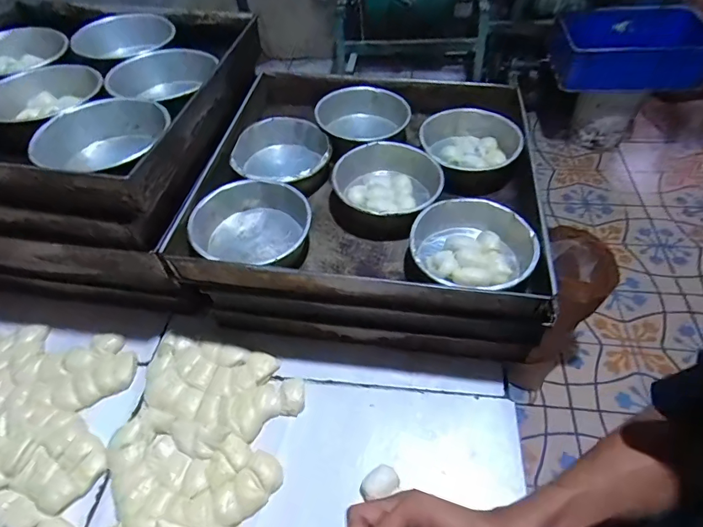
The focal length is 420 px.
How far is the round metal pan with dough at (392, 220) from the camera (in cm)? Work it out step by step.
Edges: (330, 183), (444, 183)
Real span ≈ 16.4 cm
Span in pixels = 444 − 330 = 114 px
Distance from the camera = focal length × real span ÷ span in pixels = 420 × 16.4 ÷ 114 = 60.4 cm
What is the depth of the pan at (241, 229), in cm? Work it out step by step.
Edges: (187, 224), (311, 224)
Real span ≈ 16.7 cm
Span in pixels = 311 − 187 = 124 px
Distance from the camera = focal length × real span ÷ span in pixels = 420 × 16.7 ÷ 124 = 56.6 cm
